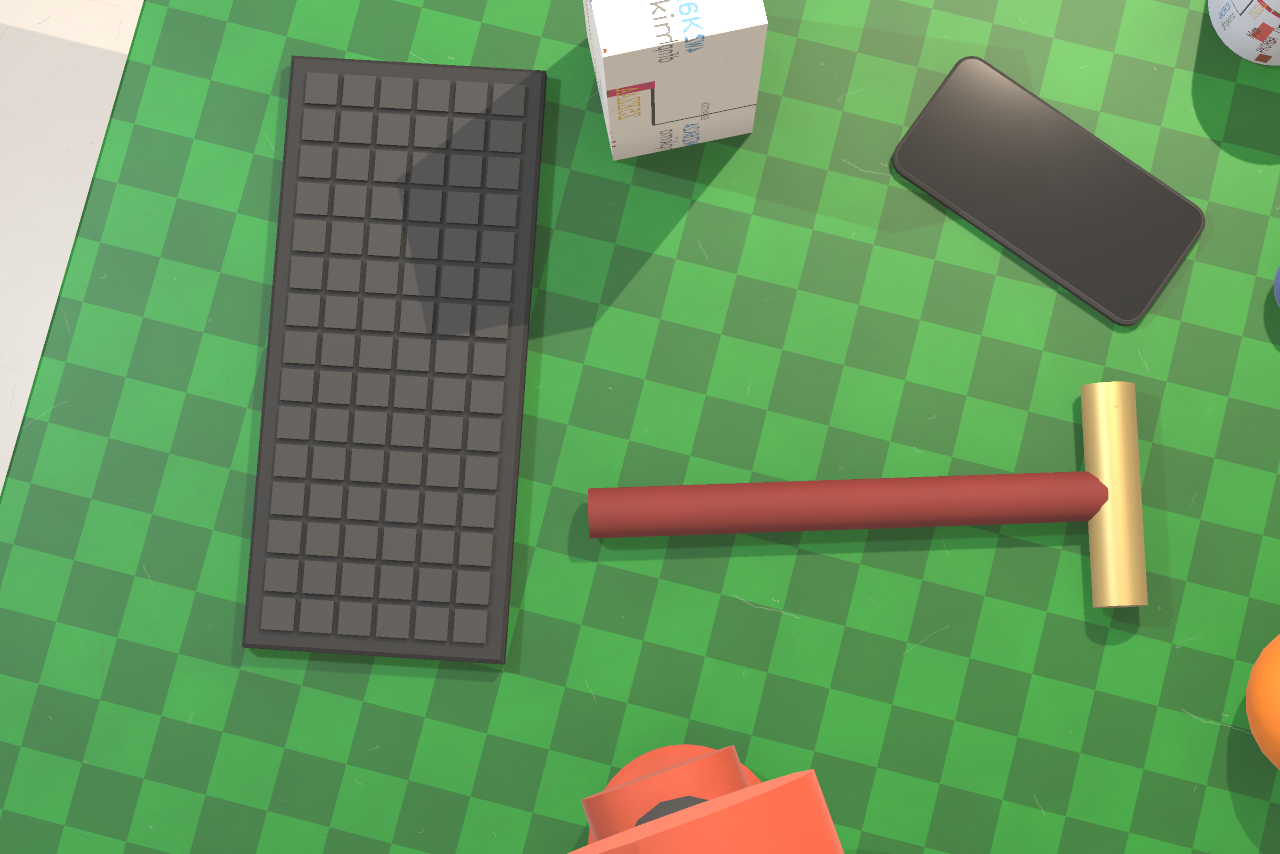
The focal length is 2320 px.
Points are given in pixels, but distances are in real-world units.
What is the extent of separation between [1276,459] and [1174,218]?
131 mm

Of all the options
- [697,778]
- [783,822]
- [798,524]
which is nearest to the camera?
[783,822]

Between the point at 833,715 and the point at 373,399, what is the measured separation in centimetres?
27.7

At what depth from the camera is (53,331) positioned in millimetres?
1178

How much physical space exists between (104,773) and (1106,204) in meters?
0.577

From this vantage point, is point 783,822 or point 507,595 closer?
point 783,822

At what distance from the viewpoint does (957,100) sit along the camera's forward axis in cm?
117.8

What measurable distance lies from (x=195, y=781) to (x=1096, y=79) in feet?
1.893

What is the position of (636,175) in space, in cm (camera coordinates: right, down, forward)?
(-0.2, -12.8, 118.4)

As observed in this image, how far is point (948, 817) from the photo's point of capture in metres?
1.143

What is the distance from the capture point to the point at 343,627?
3.743 feet

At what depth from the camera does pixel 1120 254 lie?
3.830ft

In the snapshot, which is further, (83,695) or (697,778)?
(83,695)

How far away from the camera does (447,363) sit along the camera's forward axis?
115.6 centimetres

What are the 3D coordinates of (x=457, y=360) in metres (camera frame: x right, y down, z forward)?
(-0.091, -0.033, 1.156)

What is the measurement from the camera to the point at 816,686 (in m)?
1.151

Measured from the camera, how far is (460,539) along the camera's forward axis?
114.5 cm
